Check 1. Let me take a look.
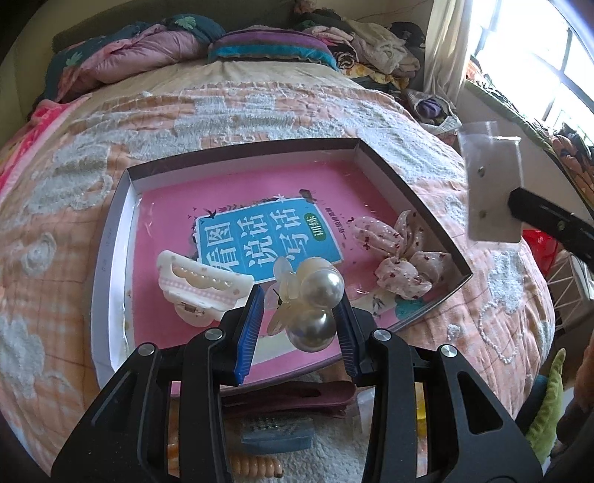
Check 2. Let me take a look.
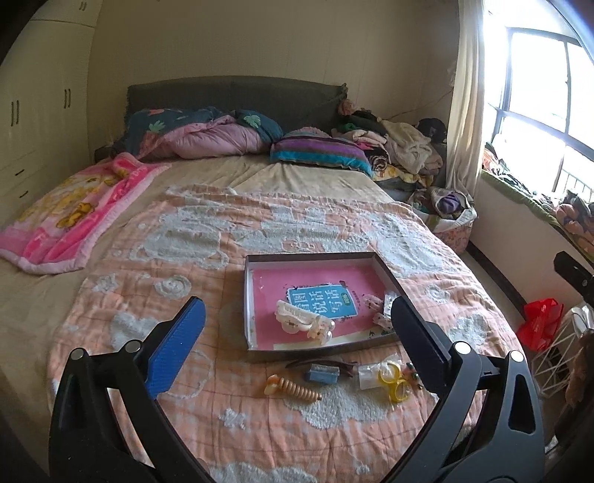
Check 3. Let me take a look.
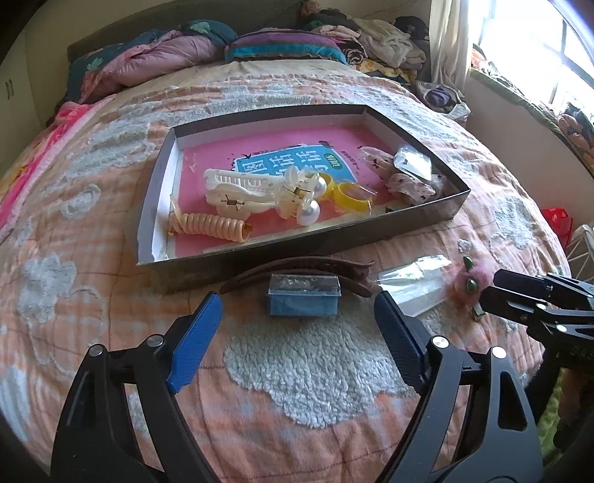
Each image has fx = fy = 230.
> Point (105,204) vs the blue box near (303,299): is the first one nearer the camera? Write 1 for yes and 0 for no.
0
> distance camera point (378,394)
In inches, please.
4.6
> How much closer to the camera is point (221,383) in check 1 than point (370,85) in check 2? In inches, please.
72.4
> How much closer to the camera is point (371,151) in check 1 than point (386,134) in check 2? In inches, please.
57.6
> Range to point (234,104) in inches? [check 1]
15.9
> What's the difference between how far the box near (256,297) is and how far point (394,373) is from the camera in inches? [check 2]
5.4
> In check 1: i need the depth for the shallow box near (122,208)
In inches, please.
7.1
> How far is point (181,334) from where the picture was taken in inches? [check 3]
2.8
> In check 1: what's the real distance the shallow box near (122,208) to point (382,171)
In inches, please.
11.7
